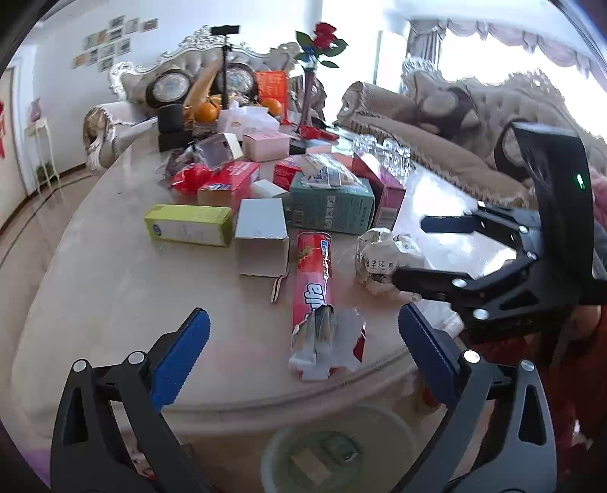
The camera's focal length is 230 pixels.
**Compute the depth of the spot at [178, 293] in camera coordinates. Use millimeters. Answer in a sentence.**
The spot at [178, 293] appears at a camera distance of 174 mm.

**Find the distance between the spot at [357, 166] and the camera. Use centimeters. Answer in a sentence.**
The range from the camera to the spot at [357, 166] is 30.6 cm.

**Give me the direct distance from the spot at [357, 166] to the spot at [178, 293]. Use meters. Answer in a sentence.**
Measured point to point, the spot at [357, 166] and the spot at [178, 293] are 0.271 m apart.

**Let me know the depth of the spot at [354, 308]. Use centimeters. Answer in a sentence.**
The z-distance from the camera to the spot at [354, 308] is 17.7 cm.

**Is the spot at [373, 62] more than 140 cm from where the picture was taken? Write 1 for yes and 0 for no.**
1

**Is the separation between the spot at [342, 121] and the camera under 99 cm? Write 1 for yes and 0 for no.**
0

